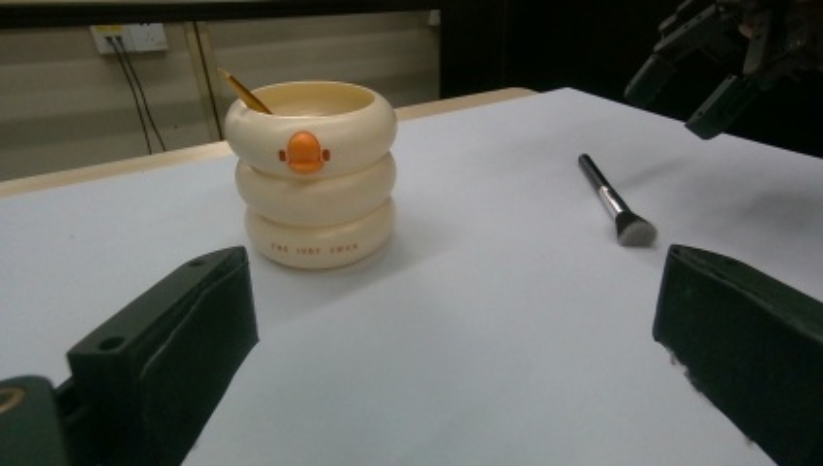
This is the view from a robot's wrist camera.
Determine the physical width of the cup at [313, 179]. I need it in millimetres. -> 96 millimetres
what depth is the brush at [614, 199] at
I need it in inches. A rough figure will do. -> 13 inches
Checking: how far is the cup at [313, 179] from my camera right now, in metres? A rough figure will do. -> 0.24 metres
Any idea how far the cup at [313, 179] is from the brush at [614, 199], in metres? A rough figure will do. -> 0.25 metres
